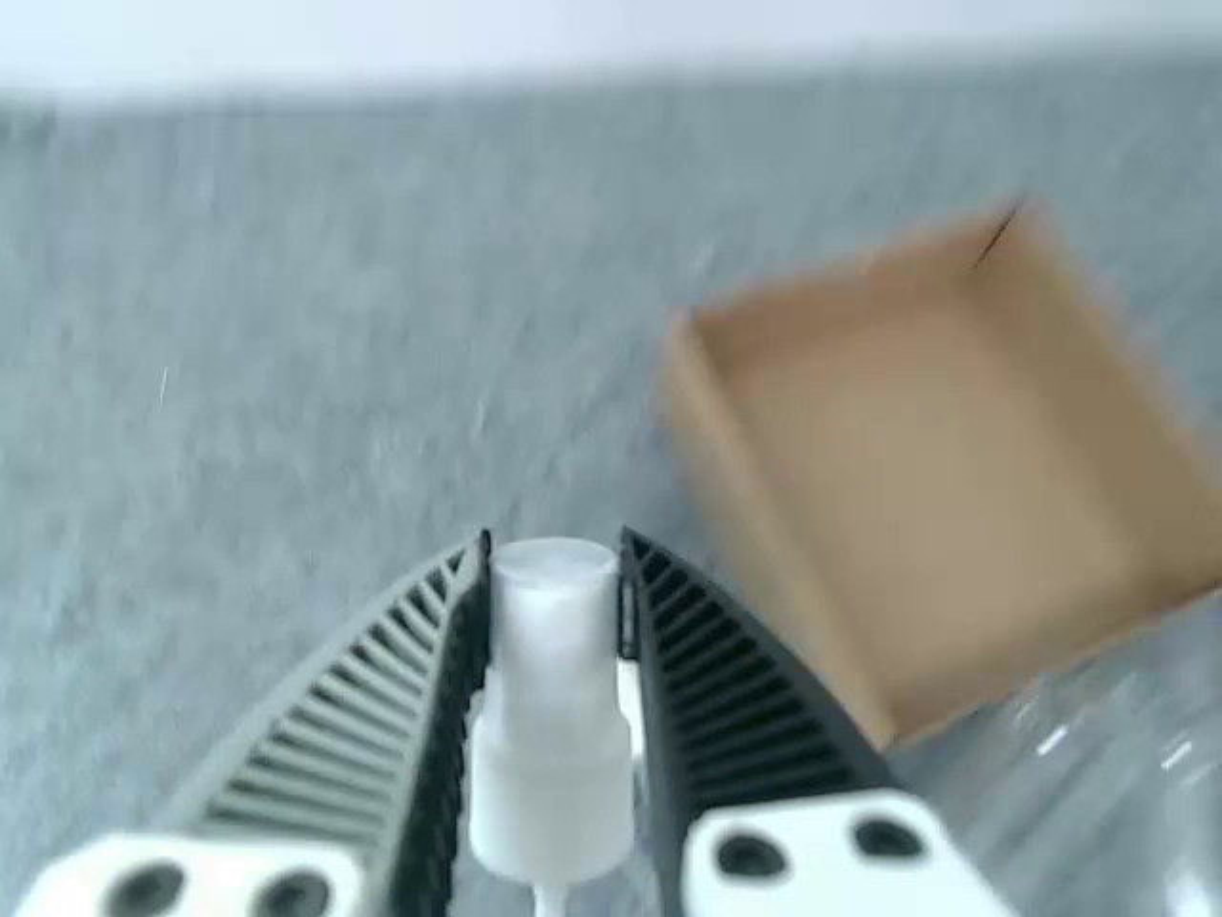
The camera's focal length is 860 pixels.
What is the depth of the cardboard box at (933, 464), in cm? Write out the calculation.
Actual size ~ 19.0 cm
Edges: (728, 565), (1133, 367)
Size in the image = sqrt((1133 - 728)**2 + (565 - 367)**2) = 451 px
Distance from the camera = focal length * actual size / size in the image = 860 * 19.0 / 451 = 36.2 cm
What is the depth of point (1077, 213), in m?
0.463
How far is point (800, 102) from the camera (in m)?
0.506
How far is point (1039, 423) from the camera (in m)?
0.401
